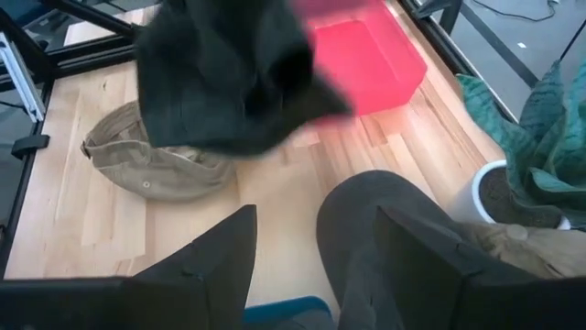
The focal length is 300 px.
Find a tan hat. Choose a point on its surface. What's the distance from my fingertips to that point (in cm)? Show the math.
Where the fingertips would meet: at (319, 218), depth ≈ 10.9 cm
Tan hat: at (174, 173), depth ≈ 41.1 cm
Forward = object depth − fingertip depth = 41.1 − 10.9 = 30.2 cm
Right of the fingertips ≈ -17.1 cm
Down from the fingertips ≈ -1.0 cm
Straight-line distance = √(forward² + right² + down²) = √(30.2² + (-17.1)² + (-1.0)²) = 34.7 cm
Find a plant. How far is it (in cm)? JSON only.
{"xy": [542, 142], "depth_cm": 26.3}
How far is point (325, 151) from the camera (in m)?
0.451
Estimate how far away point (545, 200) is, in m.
0.237
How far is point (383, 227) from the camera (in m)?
0.099
